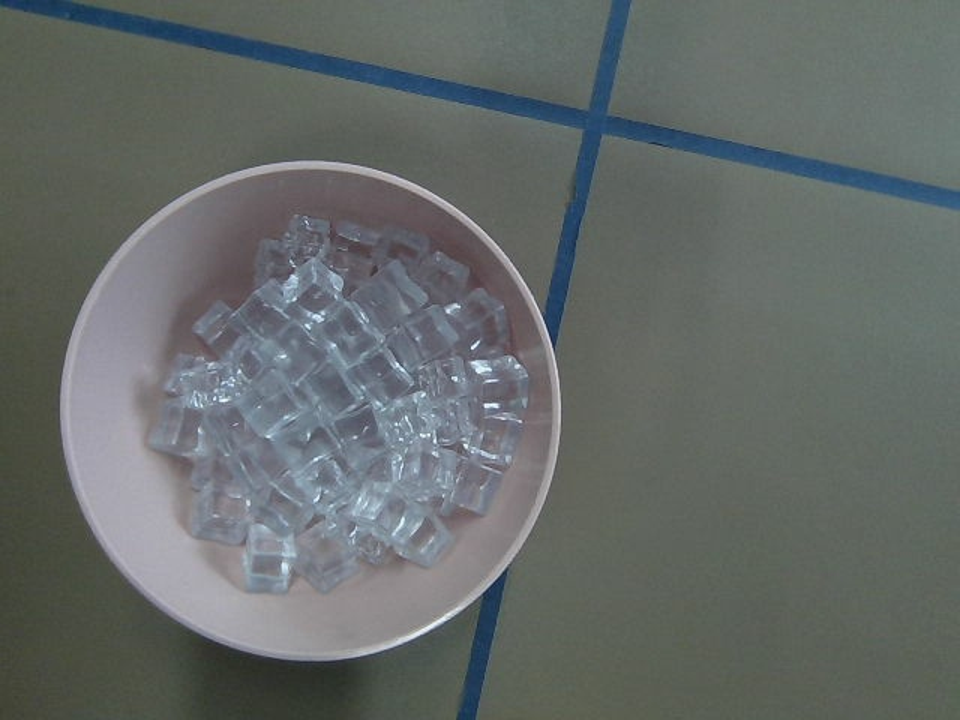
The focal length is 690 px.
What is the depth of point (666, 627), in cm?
37.8
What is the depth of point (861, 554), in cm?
37.8
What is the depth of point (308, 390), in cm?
31.8
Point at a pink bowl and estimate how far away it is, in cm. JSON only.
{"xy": [188, 258], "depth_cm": 30.9}
